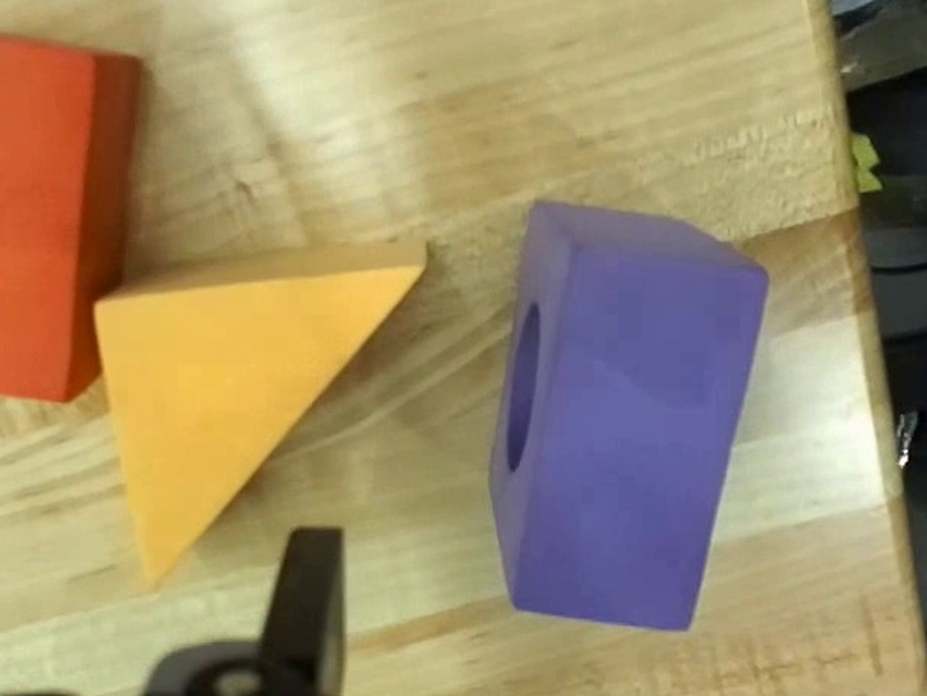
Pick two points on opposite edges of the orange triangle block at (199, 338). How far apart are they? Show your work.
Real span ≈ 4.7 cm
Edges: (134, 283), (295, 419)
Apparent span = √((295 − 134)² + (419 − 283)²) = 211 px
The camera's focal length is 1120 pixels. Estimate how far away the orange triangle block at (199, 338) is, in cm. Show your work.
Depth = focal length × real span / apparent span = 1120 × 4.7 / 211 = 24.9 cm
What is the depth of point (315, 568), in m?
0.144
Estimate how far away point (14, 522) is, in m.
0.305
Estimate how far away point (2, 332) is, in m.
0.247
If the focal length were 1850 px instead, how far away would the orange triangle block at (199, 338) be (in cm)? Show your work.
Depth = focal length × real span / apparent span = 1850 × 4.7 / 211 = 41.2 cm
